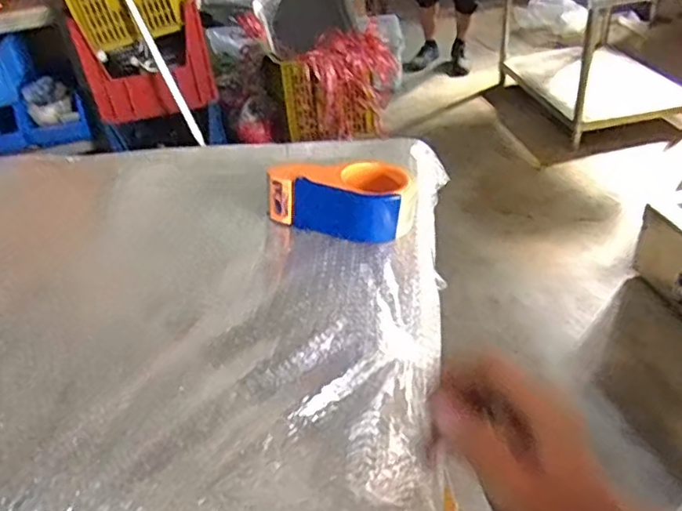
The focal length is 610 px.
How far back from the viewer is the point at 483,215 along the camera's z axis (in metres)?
2.50

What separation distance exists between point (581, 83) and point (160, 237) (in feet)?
8.18

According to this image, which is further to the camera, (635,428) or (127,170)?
(635,428)

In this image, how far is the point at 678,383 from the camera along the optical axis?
5.671 ft

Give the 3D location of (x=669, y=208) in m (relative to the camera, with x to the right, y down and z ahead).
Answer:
(1.041, -0.148, 1.945)

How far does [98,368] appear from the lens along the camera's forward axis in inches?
18.02

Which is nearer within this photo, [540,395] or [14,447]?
[14,447]

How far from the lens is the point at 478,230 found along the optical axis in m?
2.41

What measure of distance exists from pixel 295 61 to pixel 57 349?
1694mm

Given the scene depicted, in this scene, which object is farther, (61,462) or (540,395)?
(540,395)

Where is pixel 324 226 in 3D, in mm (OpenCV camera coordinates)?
(-19, -32, 697)

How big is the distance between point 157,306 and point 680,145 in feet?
8.67

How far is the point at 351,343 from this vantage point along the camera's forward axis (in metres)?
0.52

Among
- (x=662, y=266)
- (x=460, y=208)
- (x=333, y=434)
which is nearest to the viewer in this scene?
(x=333, y=434)

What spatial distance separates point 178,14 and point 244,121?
49.8cm

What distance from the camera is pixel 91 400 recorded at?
16.33 inches

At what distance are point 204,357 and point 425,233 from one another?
0.35 metres

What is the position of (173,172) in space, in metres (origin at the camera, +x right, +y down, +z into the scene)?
(-0.228, -0.112, 0.835)

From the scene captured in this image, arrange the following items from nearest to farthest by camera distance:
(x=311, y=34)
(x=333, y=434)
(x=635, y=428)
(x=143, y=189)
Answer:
(x=333, y=434) < (x=143, y=189) < (x=635, y=428) < (x=311, y=34)

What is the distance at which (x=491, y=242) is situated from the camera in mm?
2334

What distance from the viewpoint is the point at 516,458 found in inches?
12.64

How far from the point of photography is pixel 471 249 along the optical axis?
7.626 ft

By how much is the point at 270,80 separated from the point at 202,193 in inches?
57.51
